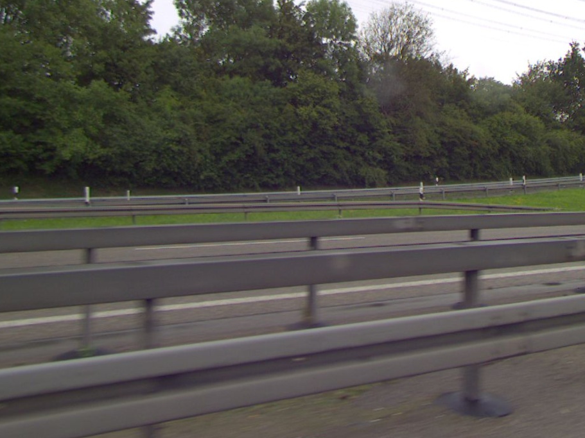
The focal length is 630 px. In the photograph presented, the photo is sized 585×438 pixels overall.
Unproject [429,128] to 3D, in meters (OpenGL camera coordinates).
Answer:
(11.05, 6.98, -49.80)

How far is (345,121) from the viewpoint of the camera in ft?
147

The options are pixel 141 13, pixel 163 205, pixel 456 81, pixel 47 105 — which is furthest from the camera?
pixel 456 81

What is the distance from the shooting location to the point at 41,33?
1399 inches

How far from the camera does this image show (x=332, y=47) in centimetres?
4708

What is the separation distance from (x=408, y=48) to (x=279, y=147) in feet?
48.5

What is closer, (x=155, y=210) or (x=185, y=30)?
(x=155, y=210)

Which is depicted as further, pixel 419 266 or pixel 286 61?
pixel 286 61

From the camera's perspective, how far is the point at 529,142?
57779 mm

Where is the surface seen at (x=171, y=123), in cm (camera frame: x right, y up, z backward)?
(-707, 544, -3775)

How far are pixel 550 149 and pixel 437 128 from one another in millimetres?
16122

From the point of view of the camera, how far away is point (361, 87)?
4592 centimetres

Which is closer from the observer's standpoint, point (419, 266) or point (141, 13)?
point (419, 266)

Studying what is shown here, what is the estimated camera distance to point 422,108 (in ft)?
166

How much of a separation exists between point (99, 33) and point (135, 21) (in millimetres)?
2712

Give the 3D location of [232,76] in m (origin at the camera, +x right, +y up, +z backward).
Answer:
(-3.84, 8.94, -41.23)

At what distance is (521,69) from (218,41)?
44486 mm

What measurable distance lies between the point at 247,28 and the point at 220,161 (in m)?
9.70

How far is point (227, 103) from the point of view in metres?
41.0

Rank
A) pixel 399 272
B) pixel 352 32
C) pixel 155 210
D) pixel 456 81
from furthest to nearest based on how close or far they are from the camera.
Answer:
1. pixel 456 81
2. pixel 352 32
3. pixel 155 210
4. pixel 399 272

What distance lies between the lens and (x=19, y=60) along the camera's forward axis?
3319cm

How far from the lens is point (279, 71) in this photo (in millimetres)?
44496

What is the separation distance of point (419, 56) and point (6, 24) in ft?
91.9
